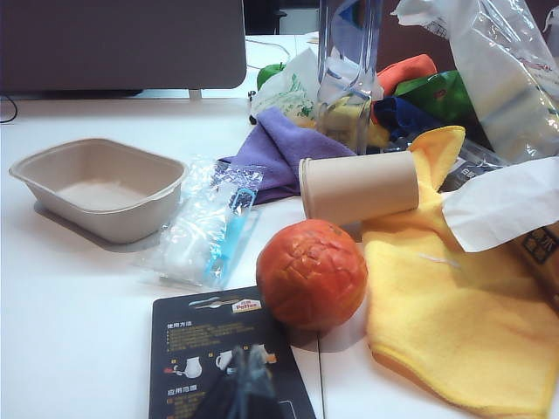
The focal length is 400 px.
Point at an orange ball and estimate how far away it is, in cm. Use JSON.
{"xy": [311, 266], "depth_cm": 24.5}
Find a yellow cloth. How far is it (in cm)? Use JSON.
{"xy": [465, 323], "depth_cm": 27.8}
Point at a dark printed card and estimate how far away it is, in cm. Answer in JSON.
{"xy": [198, 327], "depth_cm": 27.8}
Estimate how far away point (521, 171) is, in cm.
30.6
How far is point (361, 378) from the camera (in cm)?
25.2
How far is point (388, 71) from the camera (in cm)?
56.4
